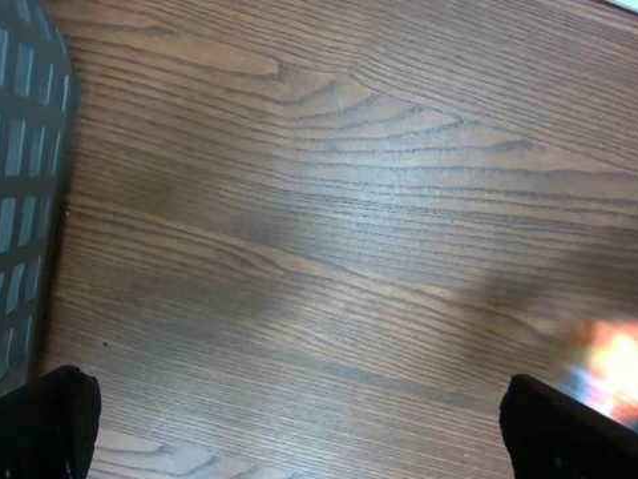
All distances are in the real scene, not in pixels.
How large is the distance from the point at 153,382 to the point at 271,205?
154 millimetres

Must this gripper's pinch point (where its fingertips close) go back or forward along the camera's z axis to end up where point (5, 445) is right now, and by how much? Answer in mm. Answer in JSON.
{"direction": "back", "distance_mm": 28}

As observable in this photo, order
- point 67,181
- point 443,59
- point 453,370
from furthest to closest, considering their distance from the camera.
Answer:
1. point 453,370
2. point 443,59
3. point 67,181

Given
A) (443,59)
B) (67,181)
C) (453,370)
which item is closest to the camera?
(67,181)

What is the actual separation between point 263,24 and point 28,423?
0.911ft

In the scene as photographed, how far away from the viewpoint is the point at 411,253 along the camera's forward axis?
31.5 cm

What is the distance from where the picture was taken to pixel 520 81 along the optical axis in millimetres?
309

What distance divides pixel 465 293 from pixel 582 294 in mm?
91

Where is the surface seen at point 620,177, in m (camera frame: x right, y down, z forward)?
(0.220, -0.045, 0.325)

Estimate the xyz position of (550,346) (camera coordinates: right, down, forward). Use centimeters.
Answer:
(17.5, 8.1, 33.4)

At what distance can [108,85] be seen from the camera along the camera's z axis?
280mm

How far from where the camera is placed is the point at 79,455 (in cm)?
8.9

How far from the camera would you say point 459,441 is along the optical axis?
336 millimetres

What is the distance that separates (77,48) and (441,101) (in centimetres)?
24.8

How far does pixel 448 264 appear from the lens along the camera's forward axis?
0.318 m

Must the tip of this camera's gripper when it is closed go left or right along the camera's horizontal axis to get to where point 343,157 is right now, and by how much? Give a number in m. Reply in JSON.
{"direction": "right", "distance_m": 0.023}

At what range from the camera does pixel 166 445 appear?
0.312m

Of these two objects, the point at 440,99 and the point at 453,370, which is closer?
the point at 440,99

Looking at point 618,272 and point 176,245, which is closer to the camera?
point 176,245

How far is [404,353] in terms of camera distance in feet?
1.058

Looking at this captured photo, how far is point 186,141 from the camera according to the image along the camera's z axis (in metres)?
0.289

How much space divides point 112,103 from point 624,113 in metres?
0.360

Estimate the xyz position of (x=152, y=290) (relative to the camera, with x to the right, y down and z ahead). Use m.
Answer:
(-0.118, 0.036, 0.298)

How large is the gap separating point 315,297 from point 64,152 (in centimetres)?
19.2

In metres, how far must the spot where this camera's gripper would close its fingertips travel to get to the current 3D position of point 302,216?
0.214

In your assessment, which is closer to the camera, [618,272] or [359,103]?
[359,103]

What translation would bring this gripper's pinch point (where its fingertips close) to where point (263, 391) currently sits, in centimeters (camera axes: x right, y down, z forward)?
(-3.5, 7.8, 22.0)
